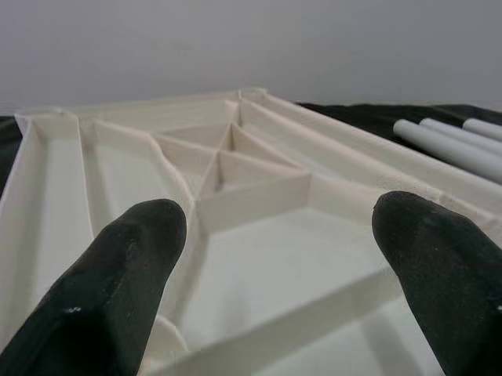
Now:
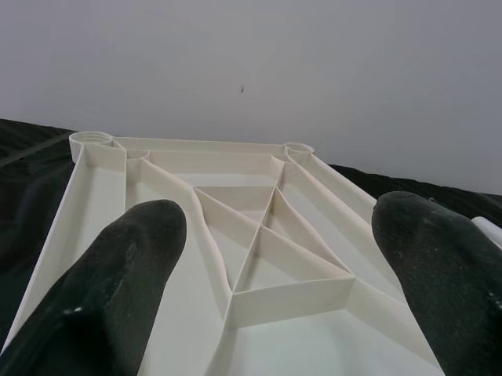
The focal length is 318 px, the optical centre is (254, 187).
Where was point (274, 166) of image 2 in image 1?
[229, 107]
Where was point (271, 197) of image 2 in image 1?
[228, 130]
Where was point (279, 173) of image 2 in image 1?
[234, 112]
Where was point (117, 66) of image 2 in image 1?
[49, 38]
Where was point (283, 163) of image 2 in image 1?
[237, 104]
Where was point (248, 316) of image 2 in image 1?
[216, 220]
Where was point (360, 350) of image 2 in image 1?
[320, 226]
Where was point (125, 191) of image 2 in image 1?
[82, 149]
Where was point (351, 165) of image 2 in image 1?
[306, 100]
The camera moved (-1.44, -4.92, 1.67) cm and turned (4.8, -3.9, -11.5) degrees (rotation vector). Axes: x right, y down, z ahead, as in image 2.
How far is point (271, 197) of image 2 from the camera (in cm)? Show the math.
Same point in image 1: (228, 130)
Lens distortion: small
Corrected for the turn = (228, 130) rotated by (-4.8, 3.9, 11.5) degrees = (259, 155)
Shift in y = 155 - 197 = -42 px
Pixels from centre = 155 - 187 = -32 px
Depth = (focal length * move down - pixels from centre * move ahead) / shift = (318 * (-4.92) - (-32) * 1.67) / (-42) = (-1564.56 - (-53.44)) / (-42) = -1511.12 / (-42) = 36.0 cm
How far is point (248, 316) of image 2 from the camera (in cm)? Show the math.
Same point in image 1: (216, 220)
Lens distortion: small
Corrected for the turn = (216, 220) rotated by (-4.8, 3.9, 11.5) degrees = (229, 241)
Shift in y = 241 - 316 = -75 px
Pixels from centre = 241 - 187 = 54 px
Depth = (focal length * move down - pixels from centre * move ahead) / shift = (318 * (-4.92) - 54 * 1.67) / (-75) = (-1564.56 - 90.18) / (-75) = -1654.74 / (-75) = 22.1 cm
